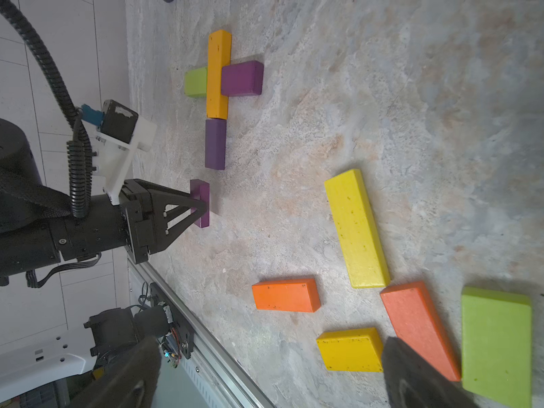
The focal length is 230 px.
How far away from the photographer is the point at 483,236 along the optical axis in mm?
147

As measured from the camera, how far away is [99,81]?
0.592 m

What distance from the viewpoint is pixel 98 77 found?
0.588 meters

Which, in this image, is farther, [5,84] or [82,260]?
[5,84]

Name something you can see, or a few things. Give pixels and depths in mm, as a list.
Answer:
- long yellow block (218, 74): 297 mm
- lime block (196, 82): 334 mm

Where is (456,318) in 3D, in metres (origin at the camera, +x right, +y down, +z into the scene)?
(0.131, 0.076, 0.159)

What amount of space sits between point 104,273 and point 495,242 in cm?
88.0

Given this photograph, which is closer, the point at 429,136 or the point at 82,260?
the point at 429,136

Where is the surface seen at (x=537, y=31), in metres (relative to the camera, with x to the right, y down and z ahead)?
(0.142, -0.086, 0.129)

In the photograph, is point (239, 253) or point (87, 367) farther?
point (87, 367)

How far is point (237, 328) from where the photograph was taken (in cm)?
34.5

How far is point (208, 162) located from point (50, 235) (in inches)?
7.28

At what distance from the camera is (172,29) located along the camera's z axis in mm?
399

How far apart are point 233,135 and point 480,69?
0.805ft

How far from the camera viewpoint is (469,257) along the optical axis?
15.2cm

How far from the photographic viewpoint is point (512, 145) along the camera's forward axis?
13.7 centimetres

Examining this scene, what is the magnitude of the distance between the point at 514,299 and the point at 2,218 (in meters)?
0.363

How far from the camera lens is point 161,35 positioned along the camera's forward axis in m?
0.427
